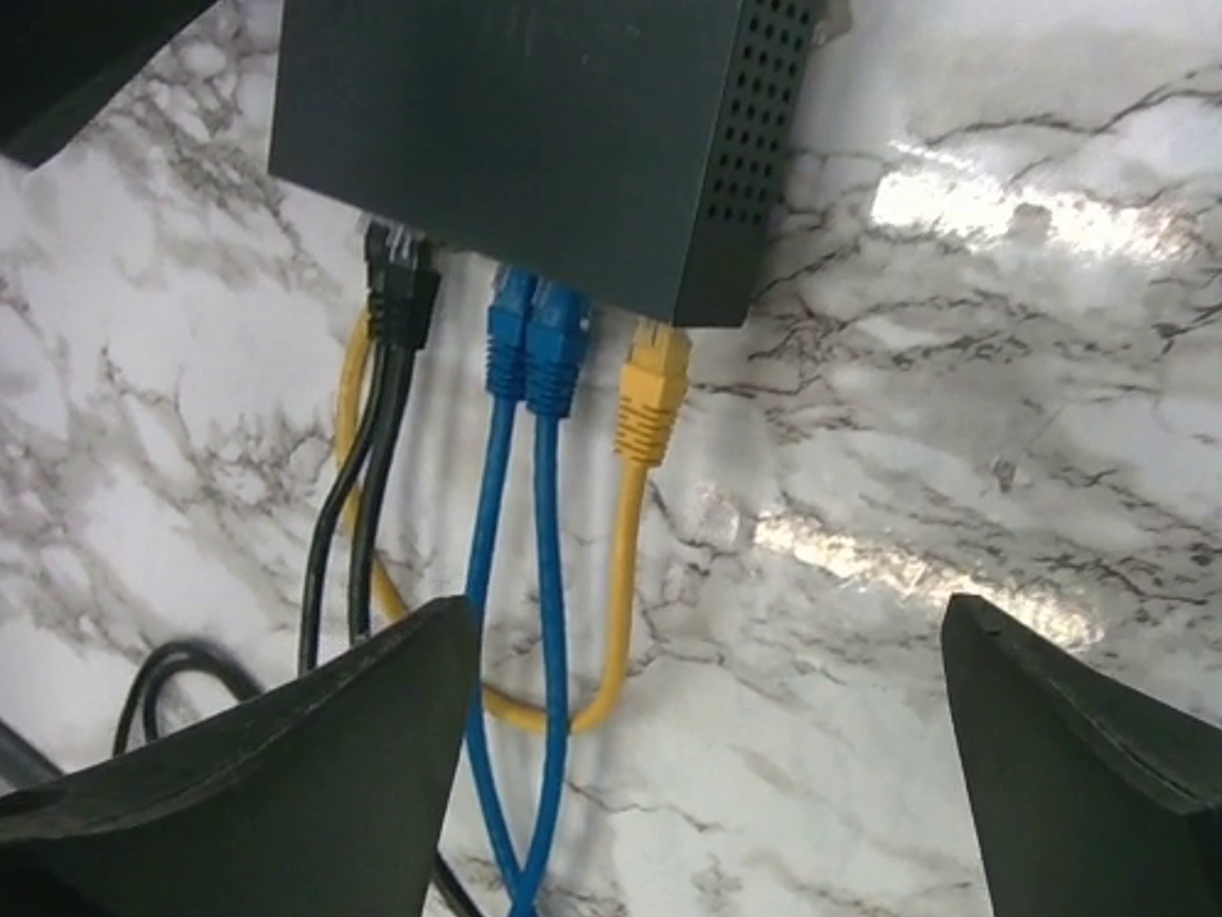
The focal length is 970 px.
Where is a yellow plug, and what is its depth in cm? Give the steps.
Pixel: (652, 389)
Opposite edges: (620, 384), (681, 404)
Size in the image = sqrt((681 - 620)^2 + (404 - 384)^2) = 64 px
Physical size ≈ 1.4 cm
Depth = focal length * physical size / size in the image = 970 * 1.4 / 64 = 21.2 cm
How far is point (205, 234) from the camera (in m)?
0.337
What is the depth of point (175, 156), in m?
0.340
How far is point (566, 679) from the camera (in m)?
0.279
